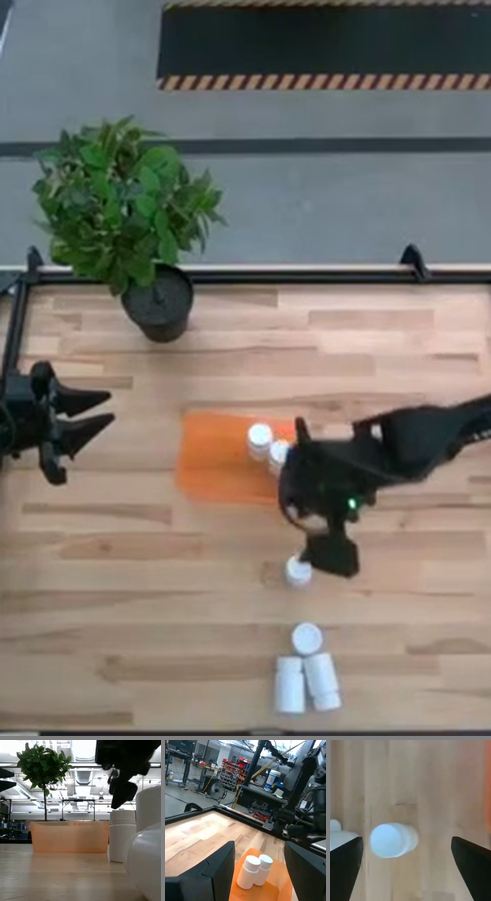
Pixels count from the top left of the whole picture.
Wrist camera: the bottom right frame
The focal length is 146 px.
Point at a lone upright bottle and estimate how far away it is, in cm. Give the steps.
Pixel: (391, 840)
Endpoints: (394, 822), (394, 857)
Span in pixels = 857 - 822 = 35 px
Physical span ~ 3.6 cm
Depth = focal length * physical span / span in pixels = 146 * 3.6 / 35 = 15.0 cm
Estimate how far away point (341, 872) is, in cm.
7.3
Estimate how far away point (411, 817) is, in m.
0.214
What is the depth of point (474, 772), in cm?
18.6
